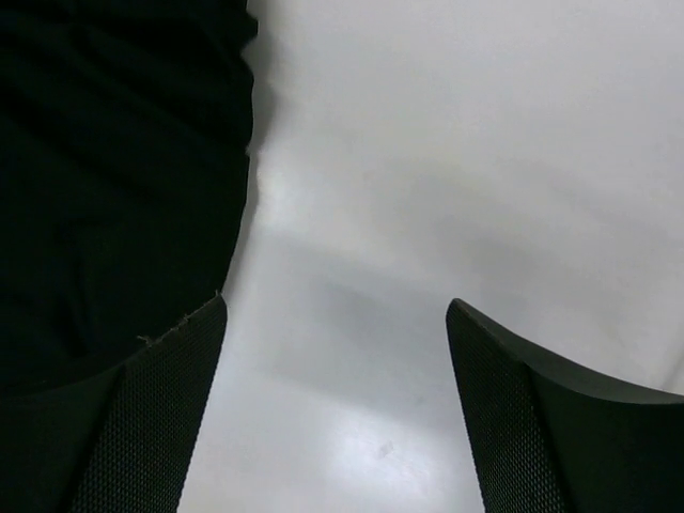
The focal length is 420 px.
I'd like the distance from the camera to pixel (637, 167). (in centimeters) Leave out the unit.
24.3
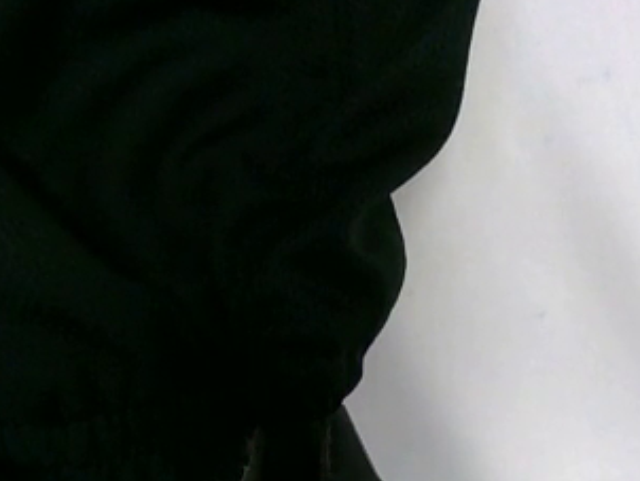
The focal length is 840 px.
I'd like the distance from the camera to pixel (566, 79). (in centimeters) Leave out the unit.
17.7
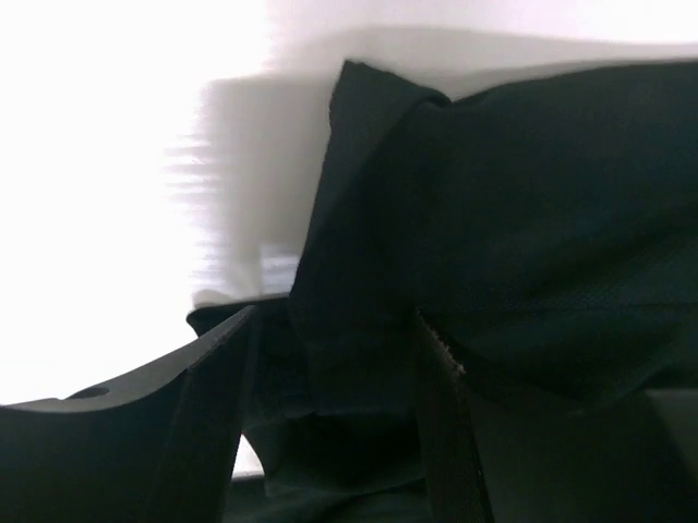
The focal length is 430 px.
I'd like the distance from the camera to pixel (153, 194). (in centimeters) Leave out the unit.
13.2
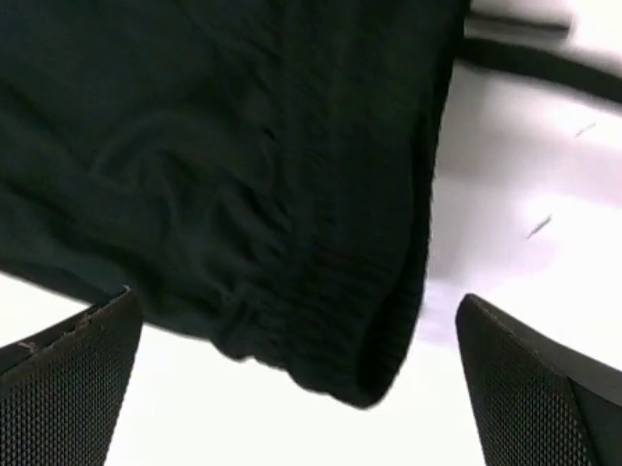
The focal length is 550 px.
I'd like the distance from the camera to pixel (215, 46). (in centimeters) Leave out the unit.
20.5
